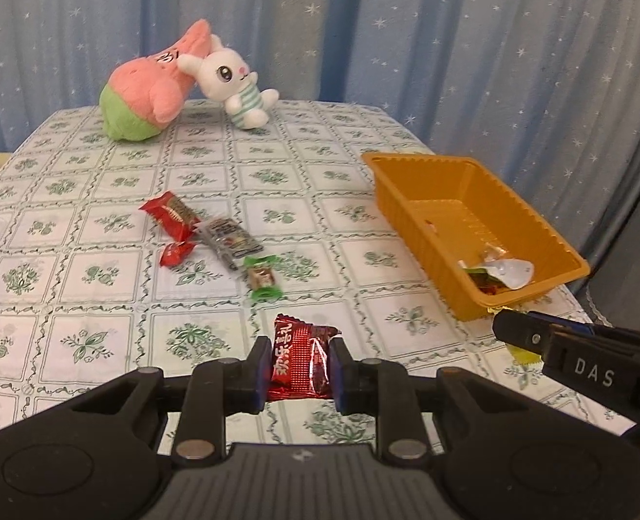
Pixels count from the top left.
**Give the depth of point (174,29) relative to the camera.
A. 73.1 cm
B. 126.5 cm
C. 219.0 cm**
A. 73.1 cm

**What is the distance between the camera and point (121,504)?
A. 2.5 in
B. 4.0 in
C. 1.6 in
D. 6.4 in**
C. 1.6 in

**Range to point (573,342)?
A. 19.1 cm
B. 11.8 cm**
B. 11.8 cm

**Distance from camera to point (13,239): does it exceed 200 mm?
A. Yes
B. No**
A. Yes

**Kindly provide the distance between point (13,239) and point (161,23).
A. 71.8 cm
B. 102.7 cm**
A. 71.8 cm

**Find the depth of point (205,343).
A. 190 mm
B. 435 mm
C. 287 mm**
C. 287 mm

